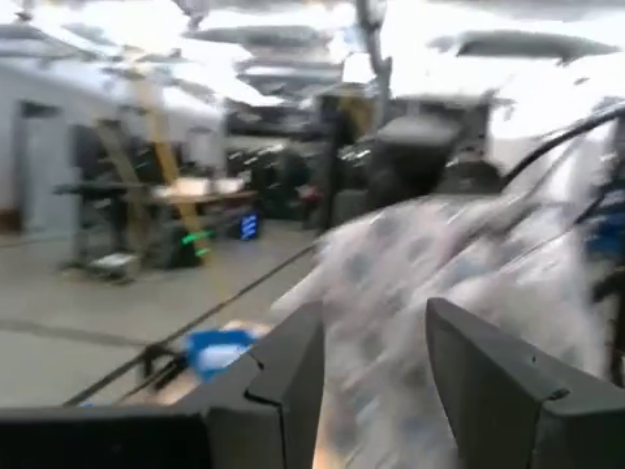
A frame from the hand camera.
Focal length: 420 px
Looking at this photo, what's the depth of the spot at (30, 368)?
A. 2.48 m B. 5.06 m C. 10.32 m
A.
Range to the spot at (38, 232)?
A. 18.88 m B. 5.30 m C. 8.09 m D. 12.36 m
B.
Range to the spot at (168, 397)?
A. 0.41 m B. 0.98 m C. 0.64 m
C.
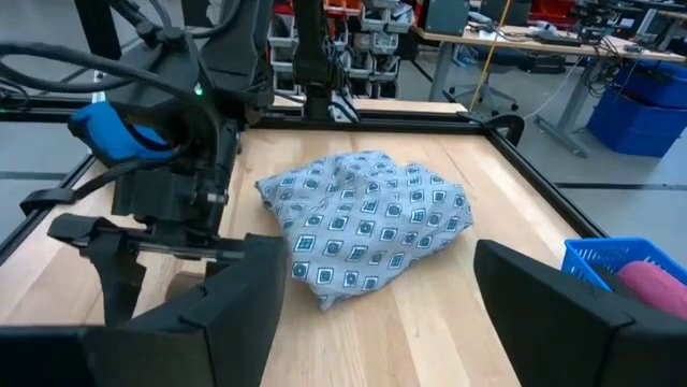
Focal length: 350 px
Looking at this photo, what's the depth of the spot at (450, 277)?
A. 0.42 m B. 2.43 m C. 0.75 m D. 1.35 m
A.
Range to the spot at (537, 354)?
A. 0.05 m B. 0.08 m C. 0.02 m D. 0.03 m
B.
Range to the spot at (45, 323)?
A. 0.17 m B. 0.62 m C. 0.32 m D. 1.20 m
C.
